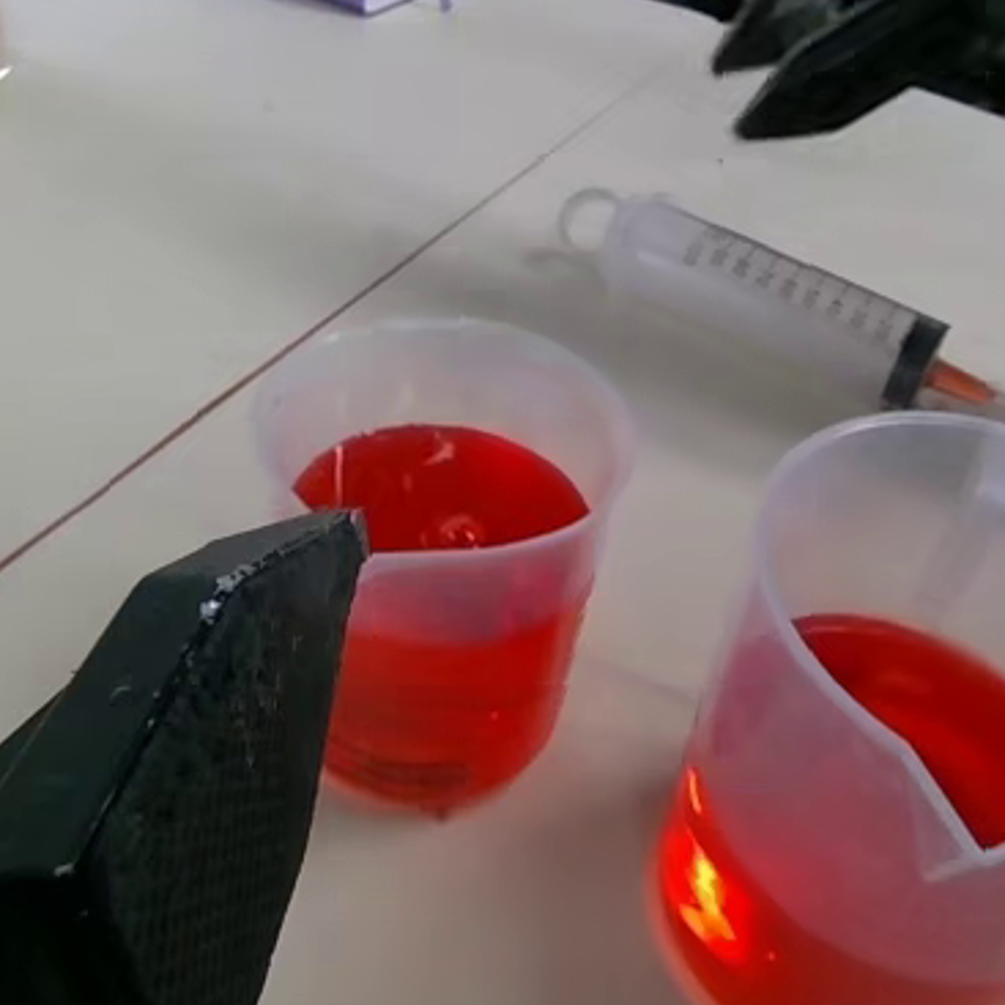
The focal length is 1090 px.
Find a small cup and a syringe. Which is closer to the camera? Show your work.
Small cup: pixel (444, 746), depth ≈ 23.1 cm
Syringe: pixel (669, 258), depth ≈ 40.8 cm
Compare the depths: 23.1 < 40.8
Closer: small cup
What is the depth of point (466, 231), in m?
0.440
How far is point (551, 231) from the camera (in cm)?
45.2
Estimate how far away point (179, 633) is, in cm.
7.0
